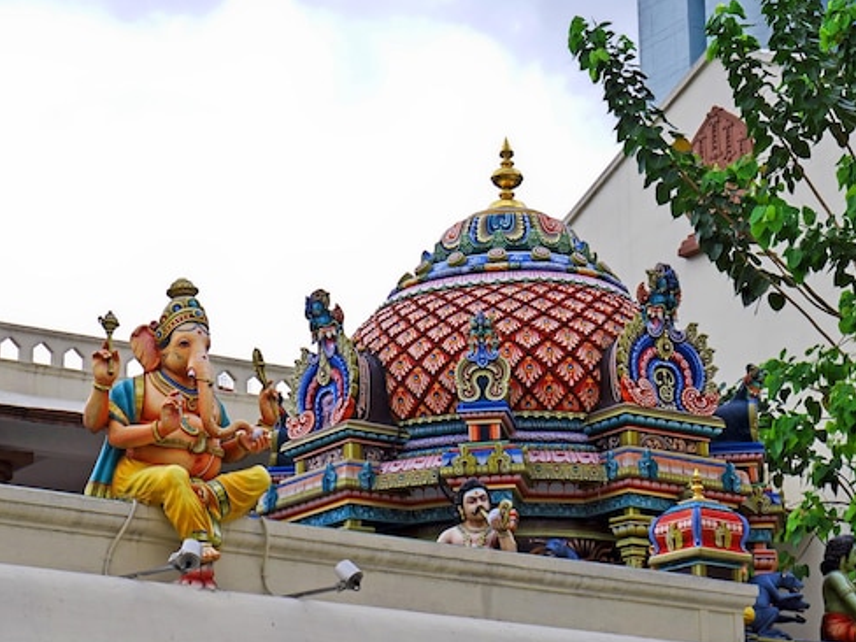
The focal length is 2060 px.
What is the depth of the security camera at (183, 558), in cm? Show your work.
Endpoints: (186, 539), (185, 572)
True size ~ 17.3 cm
Size in the image = sqrt((186 - 185)**2 + (572 - 539)**2) = 33 px
Depth = focal length * true size / size in the image = 2060 * 17.3 / 33 = 1079.9 cm
